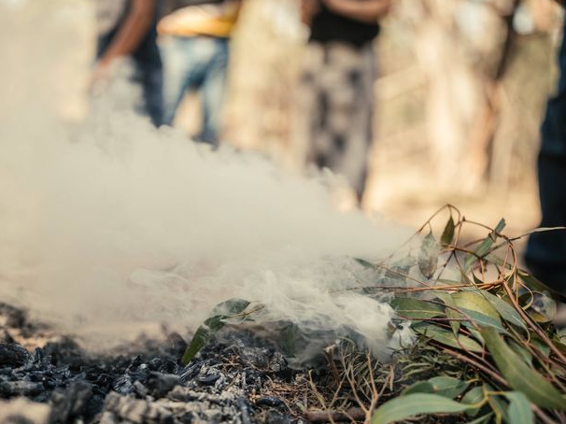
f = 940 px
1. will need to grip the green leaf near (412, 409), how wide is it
Probably around 0.023 metres.
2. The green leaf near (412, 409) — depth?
I'd estimate 0.979 metres.
